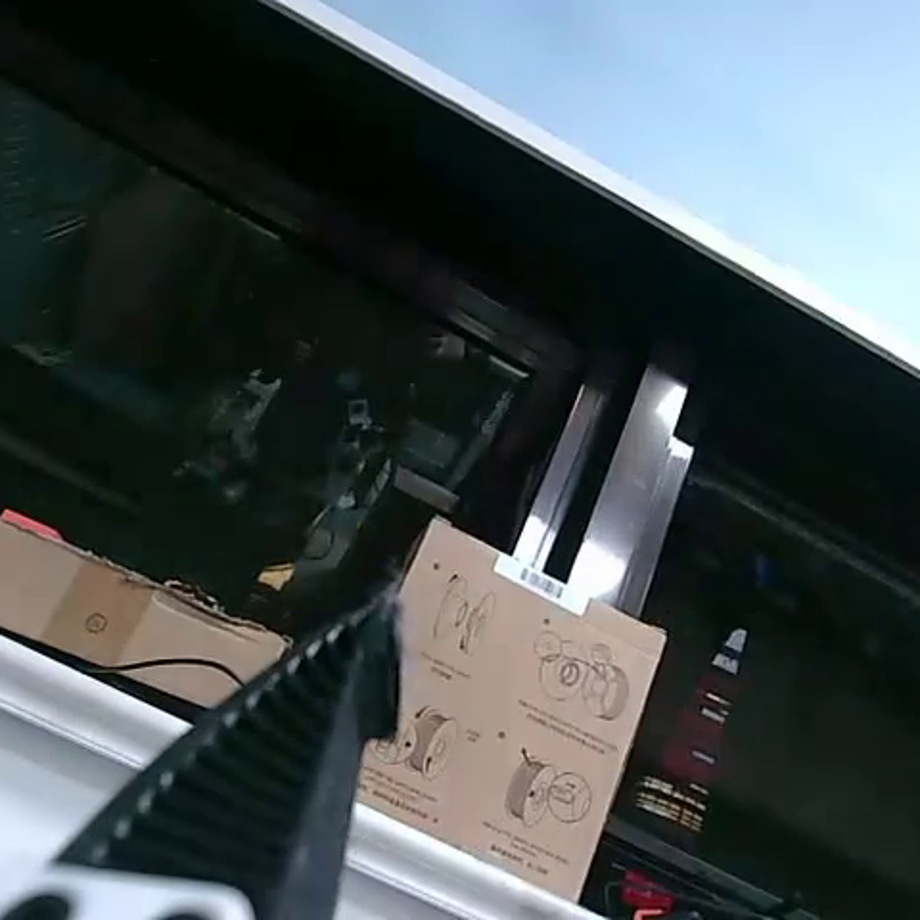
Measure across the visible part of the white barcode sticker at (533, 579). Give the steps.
True span ≈ 7.2 cm
Opposite edges: (497, 560), (585, 607)
Span in the image = √((585 − 497)² + (607 − 560)²) = 100 px
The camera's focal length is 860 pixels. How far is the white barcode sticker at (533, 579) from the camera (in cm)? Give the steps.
Distance from the camera = focal length × true span ÷ span in the image = 860 × 7.2 ÷ 100 = 61.9 cm
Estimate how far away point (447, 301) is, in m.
0.805
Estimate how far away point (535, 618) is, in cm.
60.1
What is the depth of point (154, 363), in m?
0.754
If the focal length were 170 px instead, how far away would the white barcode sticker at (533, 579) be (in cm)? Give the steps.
Distance from the camera = focal length × true span ÷ span in the image = 170 × 7.2 ÷ 100 = 12.2 cm
